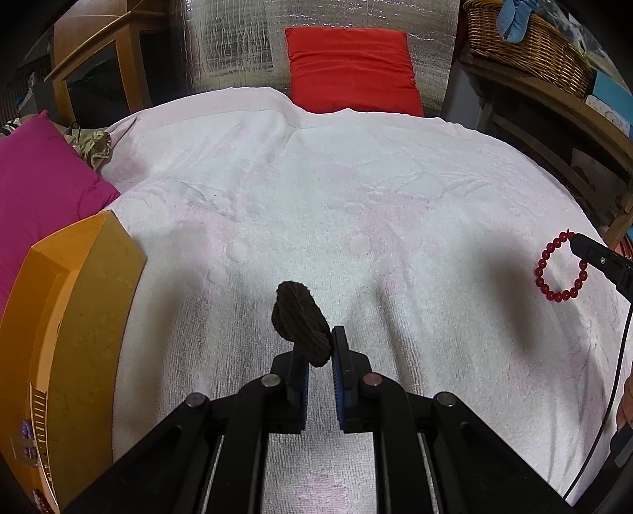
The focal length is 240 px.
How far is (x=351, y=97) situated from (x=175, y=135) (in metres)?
0.466

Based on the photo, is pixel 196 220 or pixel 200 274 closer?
pixel 200 274

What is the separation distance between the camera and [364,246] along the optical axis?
192mm

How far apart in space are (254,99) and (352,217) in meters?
0.382

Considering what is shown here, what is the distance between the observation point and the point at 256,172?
27.4 centimetres

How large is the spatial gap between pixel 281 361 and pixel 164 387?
10.0 cm

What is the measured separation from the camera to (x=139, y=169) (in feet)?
1.185

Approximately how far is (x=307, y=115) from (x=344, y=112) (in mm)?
94

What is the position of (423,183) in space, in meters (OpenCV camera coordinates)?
(0.127, -0.103, 0.252)

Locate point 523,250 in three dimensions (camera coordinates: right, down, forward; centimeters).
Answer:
(22.4, -2.3, 19.1)

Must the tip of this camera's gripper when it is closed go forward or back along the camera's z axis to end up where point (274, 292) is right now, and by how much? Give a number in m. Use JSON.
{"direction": "forward", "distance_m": 0.043}

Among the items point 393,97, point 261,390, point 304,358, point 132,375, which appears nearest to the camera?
point 261,390

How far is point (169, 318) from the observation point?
155 mm

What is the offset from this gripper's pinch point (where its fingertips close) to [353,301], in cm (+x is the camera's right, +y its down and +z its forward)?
(2.6, -1.4, 3.5)

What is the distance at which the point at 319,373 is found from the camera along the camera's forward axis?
0.453 feet

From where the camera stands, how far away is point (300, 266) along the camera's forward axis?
0.185 meters

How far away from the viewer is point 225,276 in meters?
0.181

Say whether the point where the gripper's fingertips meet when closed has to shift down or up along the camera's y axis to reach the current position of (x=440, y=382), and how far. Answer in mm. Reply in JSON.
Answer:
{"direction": "down", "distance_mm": 35}

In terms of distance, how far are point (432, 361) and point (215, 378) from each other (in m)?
0.138

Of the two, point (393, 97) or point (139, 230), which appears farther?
point (393, 97)

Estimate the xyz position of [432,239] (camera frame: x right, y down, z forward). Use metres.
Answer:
(0.102, -0.028, 0.195)

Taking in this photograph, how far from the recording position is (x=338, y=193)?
0.778 ft

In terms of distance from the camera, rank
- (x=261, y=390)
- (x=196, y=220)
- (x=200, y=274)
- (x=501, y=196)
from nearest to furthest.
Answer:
(x=261, y=390)
(x=200, y=274)
(x=196, y=220)
(x=501, y=196)

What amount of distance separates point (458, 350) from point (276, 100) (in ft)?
1.685

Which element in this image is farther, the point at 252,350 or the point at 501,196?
the point at 501,196

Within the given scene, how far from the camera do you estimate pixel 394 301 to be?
0.535 feet

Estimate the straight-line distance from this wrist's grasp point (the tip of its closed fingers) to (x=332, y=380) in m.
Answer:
0.032
